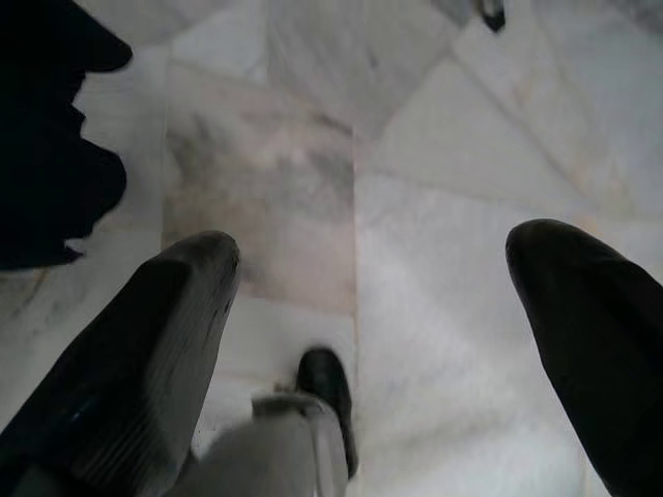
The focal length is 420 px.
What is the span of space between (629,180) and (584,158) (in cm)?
7.4

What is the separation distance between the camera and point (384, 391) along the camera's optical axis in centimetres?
63.0

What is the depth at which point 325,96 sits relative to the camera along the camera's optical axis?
0.679 metres

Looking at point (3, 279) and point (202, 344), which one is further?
point (3, 279)

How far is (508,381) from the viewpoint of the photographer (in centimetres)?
62.2

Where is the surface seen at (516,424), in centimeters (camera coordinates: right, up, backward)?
(27.1, -26.5, -61.7)

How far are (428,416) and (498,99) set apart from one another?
502mm

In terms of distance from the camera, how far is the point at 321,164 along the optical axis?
669 millimetres

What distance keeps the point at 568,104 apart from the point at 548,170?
115 millimetres

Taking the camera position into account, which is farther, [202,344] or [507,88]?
[507,88]

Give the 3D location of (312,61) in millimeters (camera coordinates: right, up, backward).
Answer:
(-33, 299, -686)

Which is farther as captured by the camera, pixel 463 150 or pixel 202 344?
pixel 463 150

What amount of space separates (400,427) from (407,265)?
241 mm

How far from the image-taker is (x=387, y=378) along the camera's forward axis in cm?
63.2

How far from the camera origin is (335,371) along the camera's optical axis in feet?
2.051

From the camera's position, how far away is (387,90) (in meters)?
0.673

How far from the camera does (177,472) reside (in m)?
0.069
